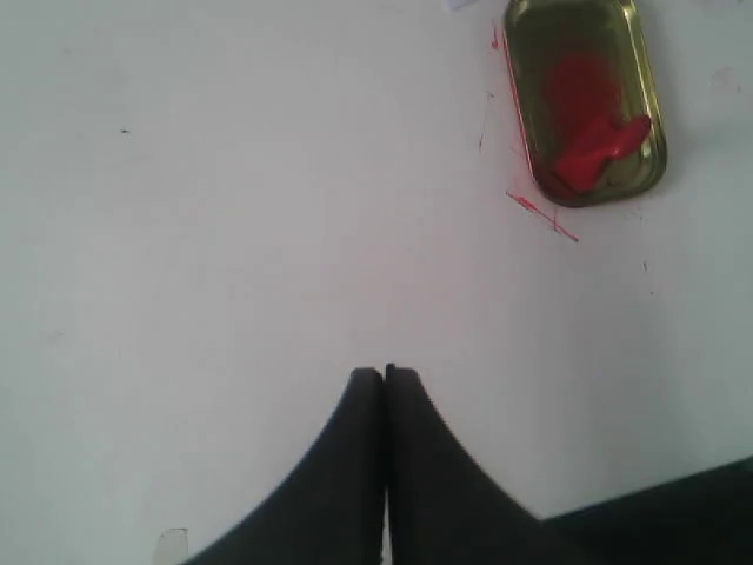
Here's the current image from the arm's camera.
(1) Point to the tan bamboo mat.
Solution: I don't see the tan bamboo mat anywhere in the frame.
